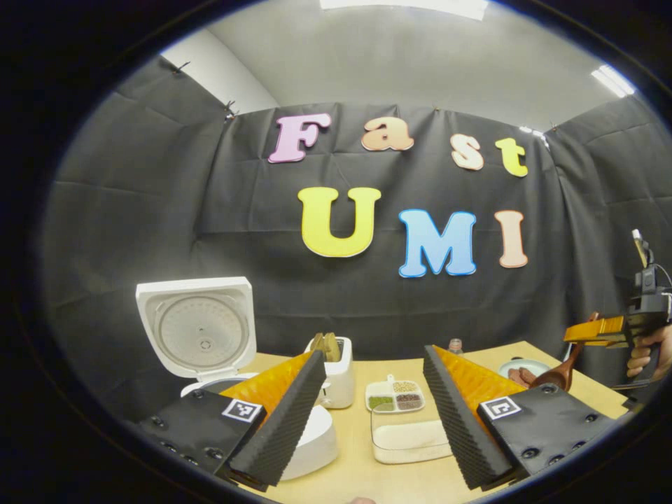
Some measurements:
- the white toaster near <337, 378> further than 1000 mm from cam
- no
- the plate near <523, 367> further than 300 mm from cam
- yes
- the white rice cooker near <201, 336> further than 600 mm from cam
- no
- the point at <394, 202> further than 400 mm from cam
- yes
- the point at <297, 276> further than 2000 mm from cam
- no
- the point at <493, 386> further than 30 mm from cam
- yes
